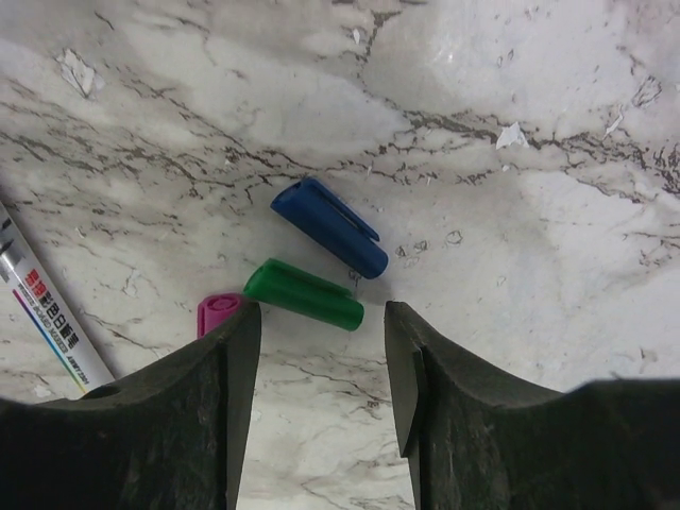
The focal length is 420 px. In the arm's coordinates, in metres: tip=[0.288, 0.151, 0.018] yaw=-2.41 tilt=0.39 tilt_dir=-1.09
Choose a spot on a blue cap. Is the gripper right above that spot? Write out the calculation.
Blue cap: pixel (308, 204)
Going straight down, the gripper lands at: (322, 308)
Offset right in the image ~ -0.003 m
Offset up in the image ~ 0.042 m
Image right, in the arm's axes = (cos(yaw), sin(yaw)) = (cos(-2.41), sin(-2.41)) = (-0.744, -0.668)
Image up, in the arm's axes = (-sin(yaw), cos(yaw)) = (0.668, -0.744)
Move = offset right * image right + offset up * image up = -0.003 * (-0.744, -0.668) + 0.042 * (0.668, -0.744) = (0.030, -0.029) m
Target = tip + move = (0.288, 0.151) + (0.030, -0.029) = (0.318, 0.122) m
Distance to move = sqrt(0.030**2 + (-0.029)**2) = 0.042 m
Lined up (within 0.02 m)? 0.042 >= 0.02, so no
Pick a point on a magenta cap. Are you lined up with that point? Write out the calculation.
Magenta cap: pixel (216, 308)
Going straight down, the gripper lands at: (322, 308)
Offset right in the image ~ -0.036 m
Offset up in the image ~ 0.003 m
Image right, in the arm's axes = (cos(yaw), sin(yaw)) = (cos(-2.41), sin(-2.41)) = (-0.744, -0.668)
Image up, in the arm's axes = (-sin(yaw), cos(yaw)) = (0.668, -0.744)
Move = offset right * image right + offset up * image up = -0.036 * (-0.744, -0.668) + 0.003 * (0.668, -0.744) = (0.029, 0.022) m
Target = tip + move = (0.288, 0.151) + (0.029, 0.022) = (0.317, 0.173) m
Distance to move = sqrt(0.029**2 + 0.022**2) = 0.036 m
Lined up (within 0.02 m)? 0.036 >= 0.02, so no
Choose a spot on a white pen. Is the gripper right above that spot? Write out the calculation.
White pen: pixel (22, 271)
Going straight down, the gripper lands at: (322, 308)
Offset right in the image ~ -0.090 m
Offset up in the image ~ 0.024 m
Image right, in the arm's axes = (cos(yaw), sin(yaw)) = (cos(-2.41), sin(-2.41)) = (-0.744, -0.668)
Image up, in the arm's axes = (-sin(yaw), cos(yaw)) = (0.668, -0.744)
Move = offset right * image right + offset up * image up = -0.090 * (-0.744, -0.668) + 0.024 * (0.668, -0.744) = (0.083, 0.042) m
Target = tip + move = (0.288, 0.151) + (0.083, 0.042) = (0.371, 0.193) m
Distance to move = sqrt(0.083**2 + 0.042**2) = 0.093 m
Lined up (within 0.02 m)? 0.093 >= 0.02, so no
